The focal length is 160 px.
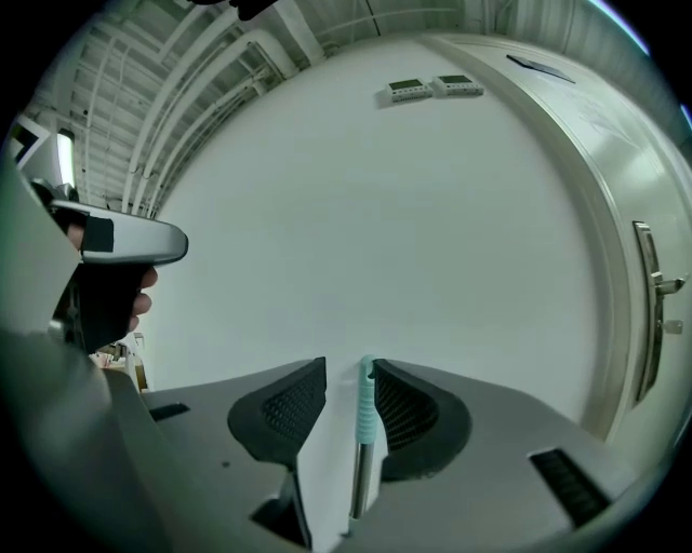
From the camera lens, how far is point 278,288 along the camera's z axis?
0.769 feet

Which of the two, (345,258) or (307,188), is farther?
(307,188)

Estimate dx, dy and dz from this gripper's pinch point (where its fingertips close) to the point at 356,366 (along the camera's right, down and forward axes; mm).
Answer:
(17, 52, 66)

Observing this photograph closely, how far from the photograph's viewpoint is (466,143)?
0.17m

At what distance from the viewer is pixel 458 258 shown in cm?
15.4

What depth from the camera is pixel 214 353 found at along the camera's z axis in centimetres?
28.1

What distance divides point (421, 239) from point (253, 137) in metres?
0.64

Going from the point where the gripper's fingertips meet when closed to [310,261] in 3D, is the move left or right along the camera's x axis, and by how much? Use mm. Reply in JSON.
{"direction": "left", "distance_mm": 44}

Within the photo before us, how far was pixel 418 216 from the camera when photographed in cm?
17.7

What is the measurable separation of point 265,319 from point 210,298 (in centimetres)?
21.2

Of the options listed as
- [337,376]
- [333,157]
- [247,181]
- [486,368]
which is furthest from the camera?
[247,181]

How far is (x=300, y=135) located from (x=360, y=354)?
452 millimetres

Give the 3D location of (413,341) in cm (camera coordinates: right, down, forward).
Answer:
(6.9, 7.0, 15.7)

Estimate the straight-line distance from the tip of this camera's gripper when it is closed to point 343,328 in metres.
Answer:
0.08

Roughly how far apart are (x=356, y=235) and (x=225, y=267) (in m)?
0.30

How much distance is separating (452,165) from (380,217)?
0.13 metres

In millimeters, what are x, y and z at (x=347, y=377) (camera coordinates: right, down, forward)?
(0, 120, 173)

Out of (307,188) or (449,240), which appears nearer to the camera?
(449,240)

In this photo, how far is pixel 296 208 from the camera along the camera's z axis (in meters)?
0.25

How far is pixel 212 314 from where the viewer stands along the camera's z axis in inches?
11.95

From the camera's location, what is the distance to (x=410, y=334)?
160mm

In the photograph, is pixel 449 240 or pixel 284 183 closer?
pixel 449 240

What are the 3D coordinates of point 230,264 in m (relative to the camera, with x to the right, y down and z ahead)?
(-0.245, -0.024, 0.299)

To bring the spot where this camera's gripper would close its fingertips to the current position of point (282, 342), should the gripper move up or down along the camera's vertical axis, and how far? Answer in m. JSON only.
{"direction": "down", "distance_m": 0.044}

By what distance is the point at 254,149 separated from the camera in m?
0.38

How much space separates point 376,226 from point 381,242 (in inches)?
0.89

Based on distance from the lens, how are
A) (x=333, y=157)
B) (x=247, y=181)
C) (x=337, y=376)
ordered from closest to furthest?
(x=337, y=376)
(x=333, y=157)
(x=247, y=181)
